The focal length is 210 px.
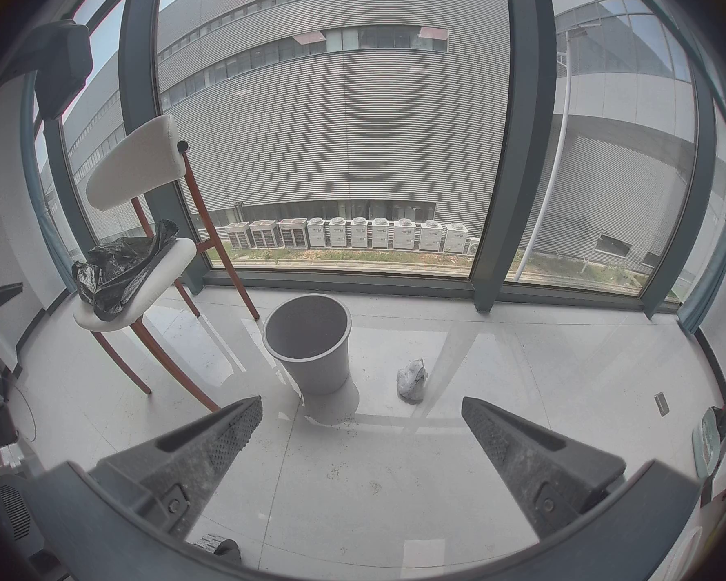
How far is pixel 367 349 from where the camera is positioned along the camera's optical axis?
703 millimetres

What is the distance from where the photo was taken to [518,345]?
2.164 feet

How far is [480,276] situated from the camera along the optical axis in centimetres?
76.0

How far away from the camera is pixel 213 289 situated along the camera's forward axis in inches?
38.24

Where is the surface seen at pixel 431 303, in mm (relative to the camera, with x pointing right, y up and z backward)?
(280, -54, -846)

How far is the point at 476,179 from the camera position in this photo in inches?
24.52

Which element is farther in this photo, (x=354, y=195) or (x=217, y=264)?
(x=217, y=264)

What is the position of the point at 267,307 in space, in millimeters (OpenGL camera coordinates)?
(-416, -71, -876)

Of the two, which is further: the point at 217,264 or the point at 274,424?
the point at 217,264

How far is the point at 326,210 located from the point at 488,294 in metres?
0.68

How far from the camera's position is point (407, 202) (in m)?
0.70

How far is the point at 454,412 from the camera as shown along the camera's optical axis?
51.5 centimetres

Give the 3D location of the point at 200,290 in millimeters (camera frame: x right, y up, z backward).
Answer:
(-857, 8, -954)

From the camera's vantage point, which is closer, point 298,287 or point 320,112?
point 320,112

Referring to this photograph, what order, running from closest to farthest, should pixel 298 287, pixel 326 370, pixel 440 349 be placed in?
pixel 326 370 → pixel 440 349 → pixel 298 287

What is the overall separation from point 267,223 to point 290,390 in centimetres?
63.9

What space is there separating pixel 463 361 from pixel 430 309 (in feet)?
0.83

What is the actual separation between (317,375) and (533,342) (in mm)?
788

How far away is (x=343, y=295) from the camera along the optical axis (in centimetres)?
91.0

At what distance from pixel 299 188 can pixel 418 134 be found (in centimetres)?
44.4

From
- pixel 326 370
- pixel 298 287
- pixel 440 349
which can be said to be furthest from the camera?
pixel 298 287

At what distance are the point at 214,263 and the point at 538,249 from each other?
1574mm

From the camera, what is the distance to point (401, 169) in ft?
2.11
